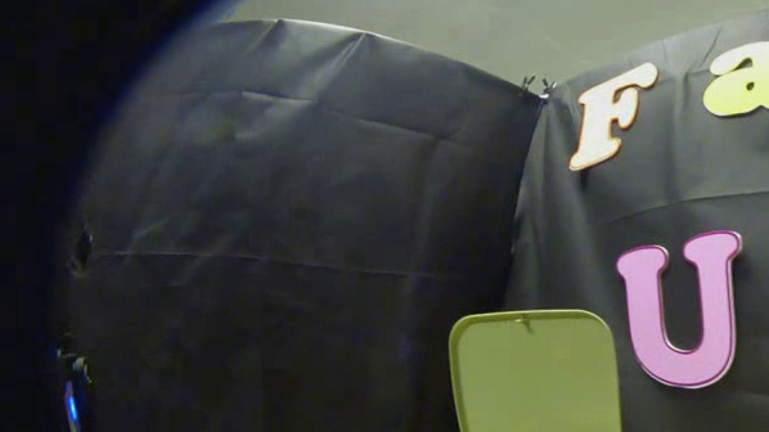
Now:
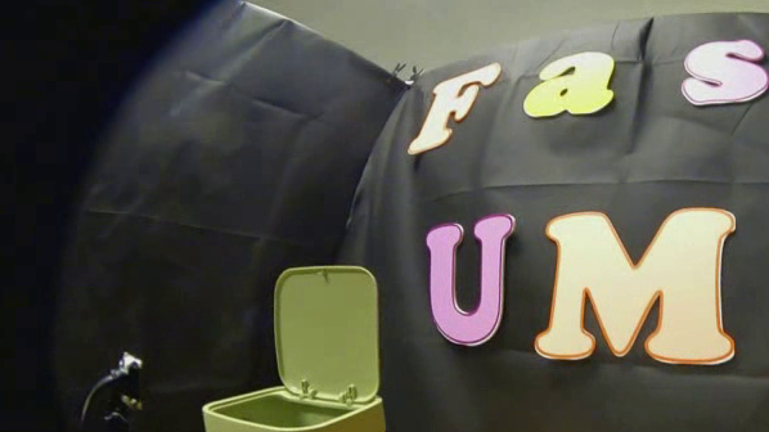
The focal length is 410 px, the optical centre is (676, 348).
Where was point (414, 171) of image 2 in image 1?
[582, 189]
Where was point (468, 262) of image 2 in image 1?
[680, 291]
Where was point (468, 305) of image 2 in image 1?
[686, 341]
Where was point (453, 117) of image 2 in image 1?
[616, 125]
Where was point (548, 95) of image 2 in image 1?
[732, 91]
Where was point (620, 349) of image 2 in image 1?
out of view
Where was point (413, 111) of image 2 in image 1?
[560, 123]
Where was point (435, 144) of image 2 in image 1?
[603, 157]
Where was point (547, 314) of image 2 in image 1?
out of view
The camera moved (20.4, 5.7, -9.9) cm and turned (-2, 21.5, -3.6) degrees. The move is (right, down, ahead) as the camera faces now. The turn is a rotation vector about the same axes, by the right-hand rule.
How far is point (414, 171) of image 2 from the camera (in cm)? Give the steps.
Same point in image 1: (582, 189)
Lens distortion: too large to triangulate
Estimated depth ≈ 86.2 cm
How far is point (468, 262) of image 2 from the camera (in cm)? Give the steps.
Same point in image 1: (680, 291)
Lens distortion: too large to triangulate
Estimated depth ≈ 80.3 cm
